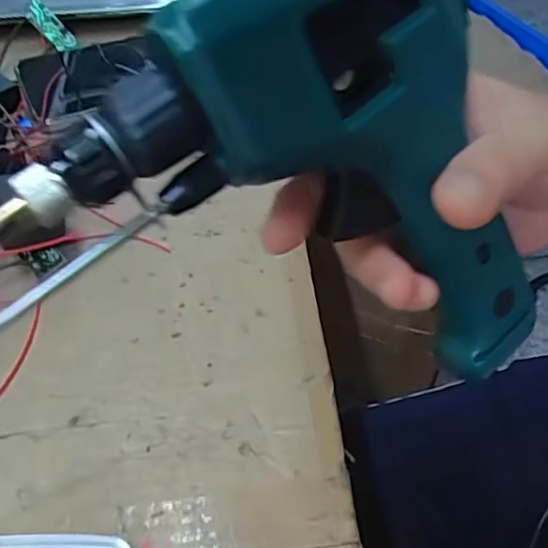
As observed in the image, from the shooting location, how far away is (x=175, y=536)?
0.224 metres

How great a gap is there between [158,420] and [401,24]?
181mm

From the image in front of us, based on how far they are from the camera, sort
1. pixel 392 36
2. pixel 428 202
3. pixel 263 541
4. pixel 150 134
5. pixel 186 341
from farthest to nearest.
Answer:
pixel 186 341 → pixel 263 541 → pixel 428 202 → pixel 392 36 → pixel 150 134

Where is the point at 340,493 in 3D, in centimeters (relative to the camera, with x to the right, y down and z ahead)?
(2.6, 8.7, 23.2)

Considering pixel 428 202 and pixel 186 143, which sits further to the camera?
pixel 428 202

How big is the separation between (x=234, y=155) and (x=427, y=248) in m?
0.080

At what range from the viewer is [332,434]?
24.9 cm

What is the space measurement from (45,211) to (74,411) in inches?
5.72

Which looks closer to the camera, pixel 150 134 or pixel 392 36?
pixel 150 134

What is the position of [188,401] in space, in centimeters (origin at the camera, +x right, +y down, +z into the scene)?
(-3.7, 5.6, 26.3)

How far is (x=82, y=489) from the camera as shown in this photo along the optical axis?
238 millimetres

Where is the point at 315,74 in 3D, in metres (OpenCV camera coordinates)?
(0.012, -0.054, 0.163)

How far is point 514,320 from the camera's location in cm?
22.9

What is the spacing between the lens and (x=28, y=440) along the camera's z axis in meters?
0.255

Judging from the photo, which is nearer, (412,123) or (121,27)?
(412,123)

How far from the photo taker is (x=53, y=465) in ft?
0.808

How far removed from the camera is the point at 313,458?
0.242m

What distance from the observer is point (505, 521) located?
0.419 m

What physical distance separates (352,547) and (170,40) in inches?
7.15

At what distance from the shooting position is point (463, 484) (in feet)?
1.423

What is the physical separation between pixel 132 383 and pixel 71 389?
0.085ft

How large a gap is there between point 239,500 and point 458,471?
0.863ft

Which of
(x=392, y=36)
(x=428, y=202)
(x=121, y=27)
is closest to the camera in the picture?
(x=392, y=36)
